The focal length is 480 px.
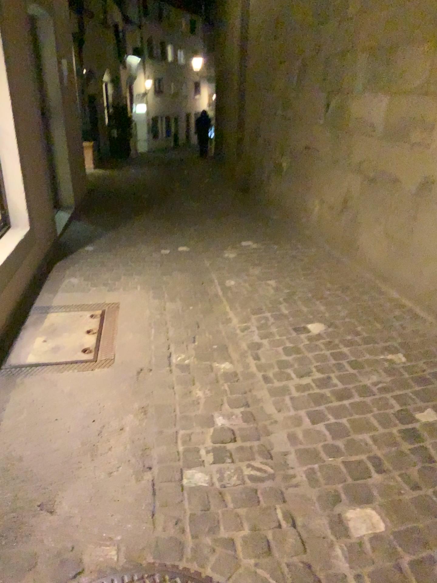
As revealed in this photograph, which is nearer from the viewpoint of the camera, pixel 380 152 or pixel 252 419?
pixel 252 419

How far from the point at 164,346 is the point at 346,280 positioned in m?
1.59

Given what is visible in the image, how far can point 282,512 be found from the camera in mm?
1653

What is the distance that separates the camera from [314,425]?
2066mm

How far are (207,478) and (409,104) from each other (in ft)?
8.75

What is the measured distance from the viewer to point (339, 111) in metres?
4.30

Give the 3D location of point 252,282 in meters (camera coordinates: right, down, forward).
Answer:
(0.27, -0.02, 3.66)

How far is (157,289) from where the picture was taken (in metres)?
3.52

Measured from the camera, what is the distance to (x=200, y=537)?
1560 millimetres

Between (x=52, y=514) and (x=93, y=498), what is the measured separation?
0.46 feet

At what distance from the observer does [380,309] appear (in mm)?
3078

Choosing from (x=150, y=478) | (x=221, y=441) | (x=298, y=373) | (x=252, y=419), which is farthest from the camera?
(x=298, y=373)

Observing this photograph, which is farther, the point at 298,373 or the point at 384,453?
the point at 298,373

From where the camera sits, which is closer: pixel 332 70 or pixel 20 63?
pixel 20 63

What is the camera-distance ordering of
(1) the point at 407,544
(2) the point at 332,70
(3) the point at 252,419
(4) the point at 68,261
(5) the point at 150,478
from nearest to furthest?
1. (1) the point at 407,544
2. (5) the point at 150,478
3. (3) the point at 252,419
4. (4) the point at 68,261
5. (2) the point at 332,70

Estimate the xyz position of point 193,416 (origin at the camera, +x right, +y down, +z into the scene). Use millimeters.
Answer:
(-107, 583, 2133)

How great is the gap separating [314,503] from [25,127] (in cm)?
314

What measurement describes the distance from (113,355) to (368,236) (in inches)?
87.7

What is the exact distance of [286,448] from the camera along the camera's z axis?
6.38 ft

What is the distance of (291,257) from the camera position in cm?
415

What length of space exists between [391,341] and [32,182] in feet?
9.03

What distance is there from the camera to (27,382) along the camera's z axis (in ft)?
7.70

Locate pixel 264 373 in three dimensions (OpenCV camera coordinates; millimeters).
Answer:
(238, 452, 2465)
